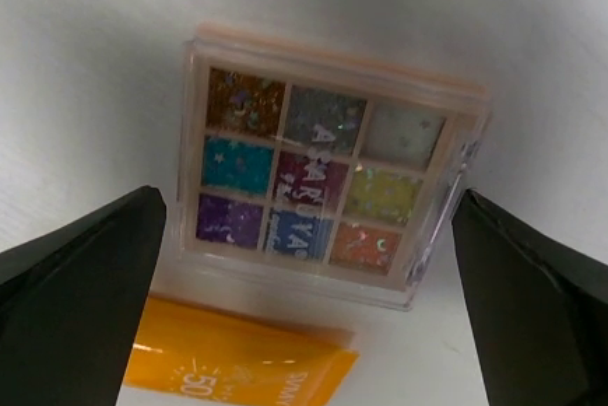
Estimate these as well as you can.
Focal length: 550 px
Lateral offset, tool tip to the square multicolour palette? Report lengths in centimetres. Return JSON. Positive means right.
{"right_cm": 0.5}
